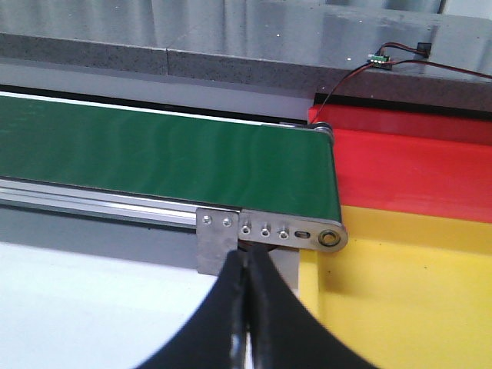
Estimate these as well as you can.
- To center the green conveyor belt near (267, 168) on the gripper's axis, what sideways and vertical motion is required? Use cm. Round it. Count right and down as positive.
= (2, 4)
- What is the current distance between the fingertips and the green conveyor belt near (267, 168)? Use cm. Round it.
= 23
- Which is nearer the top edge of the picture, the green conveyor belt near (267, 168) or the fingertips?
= the green conveyor belt near (267, 168)
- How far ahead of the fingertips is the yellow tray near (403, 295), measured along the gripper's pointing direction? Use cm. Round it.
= 16
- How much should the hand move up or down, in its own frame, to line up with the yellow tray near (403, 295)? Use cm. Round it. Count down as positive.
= 13
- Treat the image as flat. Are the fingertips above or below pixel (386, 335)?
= above
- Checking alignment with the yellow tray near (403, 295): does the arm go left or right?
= right
